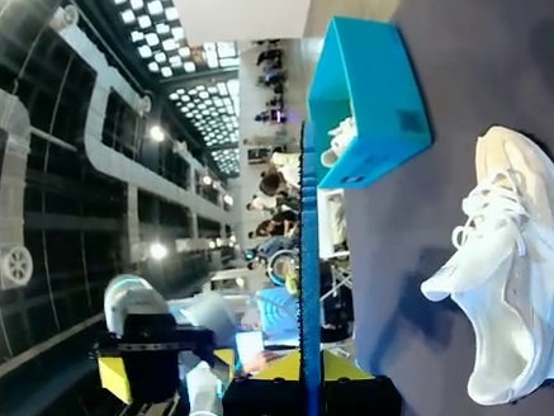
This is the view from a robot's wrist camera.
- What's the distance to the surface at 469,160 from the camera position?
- Close to 306 millimeters.
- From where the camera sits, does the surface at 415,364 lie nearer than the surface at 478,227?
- No
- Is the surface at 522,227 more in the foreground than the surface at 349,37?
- Yes
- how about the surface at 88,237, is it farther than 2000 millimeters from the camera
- Yes
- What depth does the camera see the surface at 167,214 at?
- Roughly 7232 millimeters from the viewpoint.
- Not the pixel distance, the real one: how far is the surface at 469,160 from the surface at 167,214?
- Looks like 7718 millimeters.
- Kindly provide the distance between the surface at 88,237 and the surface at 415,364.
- I get 6009 millimeters.
